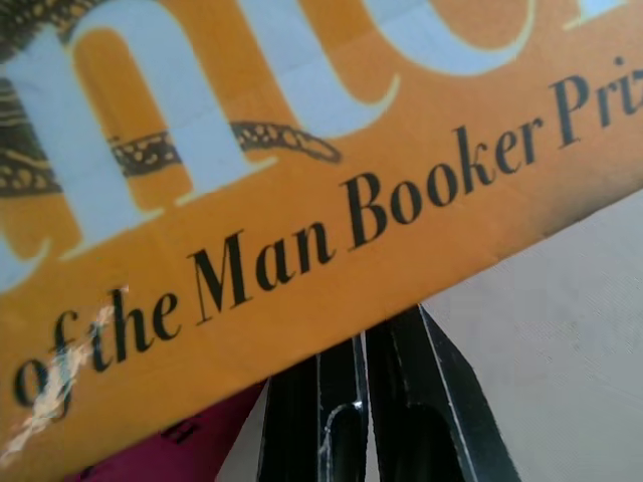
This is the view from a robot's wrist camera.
1. How far is pixel (450, 351) located from pixel (341, 416) in centimetres?
2.2 cm
2. What's the range from the camera to pixel (495, 440) in centimetres?
5.8 cm
3. How much distance separates the camera from pixel (351, 409) in centimetres?
6.1 cm
4. So how far is pixel (416, 360) from pixel (351, 409) in centimetres?
1.3 cm
5. What's the distance between pixel (456, 392) and pixel (459, 405) in centimetres?
0.2 cm
6. How far does pixel (416, 360) lie from the point of view of this shot in centimetres?
6.4 cm
7. How far off is pixel (341, 416) from whoever took this picture in centimetres?
6.1 cm
